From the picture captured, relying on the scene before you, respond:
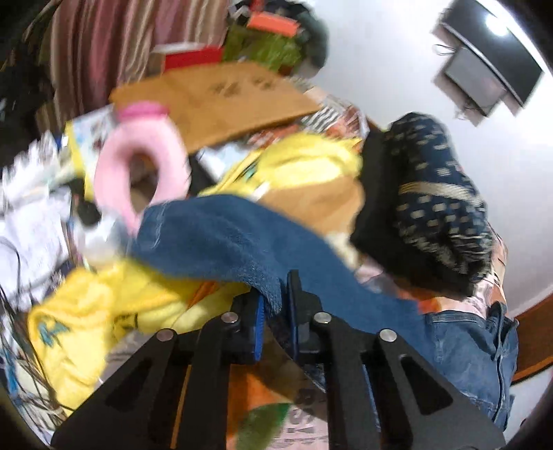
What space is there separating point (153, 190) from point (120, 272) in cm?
21.8

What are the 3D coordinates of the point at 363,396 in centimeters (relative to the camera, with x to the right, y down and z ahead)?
(2.2, 4.5, 3.8)

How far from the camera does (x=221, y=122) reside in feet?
1.237

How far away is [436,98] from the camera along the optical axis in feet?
2.886

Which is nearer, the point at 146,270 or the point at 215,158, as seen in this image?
the point at 146,270

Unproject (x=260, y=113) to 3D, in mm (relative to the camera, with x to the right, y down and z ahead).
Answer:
(-39, -249, 436)

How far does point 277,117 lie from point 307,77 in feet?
4.007

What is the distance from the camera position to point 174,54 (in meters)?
0.506

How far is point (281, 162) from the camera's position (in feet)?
0.855

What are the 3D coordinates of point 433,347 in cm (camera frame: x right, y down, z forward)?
(18.2, 14.5, 16.5)

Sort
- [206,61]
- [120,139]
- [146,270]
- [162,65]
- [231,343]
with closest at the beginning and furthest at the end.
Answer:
1. [231,343]
2. [146,270]
3. [120,139]
4. [162,65]
5. [206,61]

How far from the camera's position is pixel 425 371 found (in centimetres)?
4.2

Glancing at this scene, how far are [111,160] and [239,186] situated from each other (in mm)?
210

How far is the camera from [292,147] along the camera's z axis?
10.73 inches

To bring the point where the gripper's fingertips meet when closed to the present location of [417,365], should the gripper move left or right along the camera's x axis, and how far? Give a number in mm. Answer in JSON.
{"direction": "right", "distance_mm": 45}

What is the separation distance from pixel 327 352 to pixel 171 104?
0.482 metres

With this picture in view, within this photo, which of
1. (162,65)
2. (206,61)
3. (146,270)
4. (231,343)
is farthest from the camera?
(206,61)

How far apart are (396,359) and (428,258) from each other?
22.5cm

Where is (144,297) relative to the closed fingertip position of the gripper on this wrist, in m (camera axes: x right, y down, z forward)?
(-0.116, 0.030, 0.022)

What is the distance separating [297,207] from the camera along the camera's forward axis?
22.6 centimetres

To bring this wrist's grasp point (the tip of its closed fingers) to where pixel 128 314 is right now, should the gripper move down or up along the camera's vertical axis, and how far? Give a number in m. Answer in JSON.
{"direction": "down", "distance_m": 0.050}

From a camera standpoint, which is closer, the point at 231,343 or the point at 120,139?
the point at 231,343

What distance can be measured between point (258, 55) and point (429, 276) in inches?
52.63

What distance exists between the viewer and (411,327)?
0.184 m

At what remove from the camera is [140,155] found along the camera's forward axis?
10.44 inches

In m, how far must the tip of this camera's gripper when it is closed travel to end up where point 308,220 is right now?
0.105

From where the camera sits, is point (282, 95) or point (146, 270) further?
point (282, 95)
